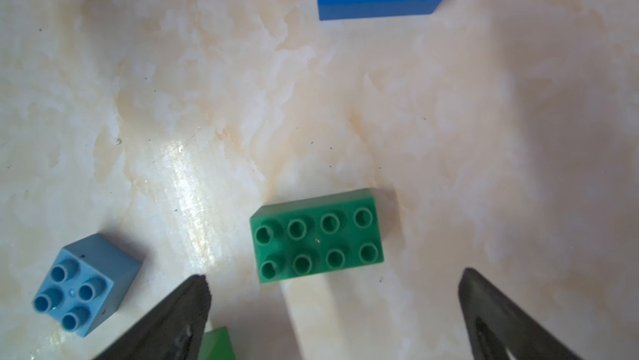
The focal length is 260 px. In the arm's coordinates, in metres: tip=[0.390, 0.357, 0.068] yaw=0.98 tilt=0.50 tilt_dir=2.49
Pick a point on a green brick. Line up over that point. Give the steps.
Green brick: at (316, 235)
Where the gripper would land: (333, 254)
Gap right in the picture ≈ -0.009 m
Gap up in the picture ≈ 0.007 m
Picture right, in the arm's axes = (cos(yaw), sin(yaw)) = (cos(0.98), sin(0.98)) = (0.557, 0.830)
Picture up, in the arm's axes = (-sin(yaw), cos(yaw)) = (-0.830, 0.557)
Move = gap right × picture right + gap up × picture up = -0.009 × (0.557, 0.830) + 0.007 × (-0.830, 0.557) = (-0.011, -0.004) m
Target = tip + move = (0.390, 0.357) + (-0.011, -0.004) = (0.379, 0.353) m
Length of the move = √((-0.011)² + (-0.004)²) = 0.012 m
Lined up before moving (within 0.02 m)? 0.012 < 0.02, so yes
